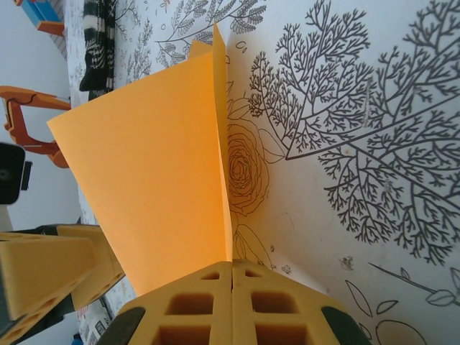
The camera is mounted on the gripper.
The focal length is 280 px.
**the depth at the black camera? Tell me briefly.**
Maybe 19.9 centimetres.

